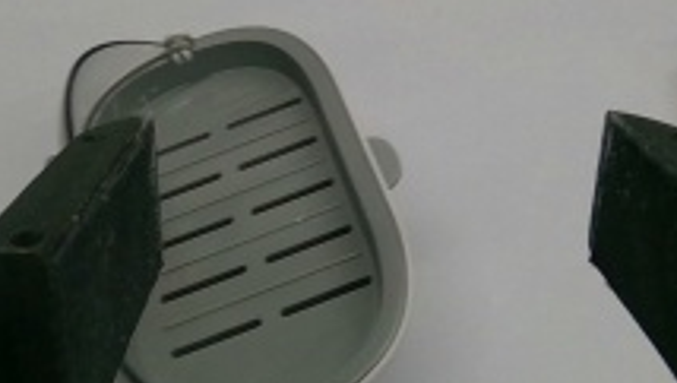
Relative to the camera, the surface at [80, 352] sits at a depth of 0.074 m.
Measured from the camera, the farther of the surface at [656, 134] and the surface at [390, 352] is the surface at [390, 352].
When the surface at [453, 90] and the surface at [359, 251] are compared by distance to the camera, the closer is the surface at [359, 251].
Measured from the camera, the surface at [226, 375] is 0.182 m away.
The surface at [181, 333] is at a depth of 0.191 m.
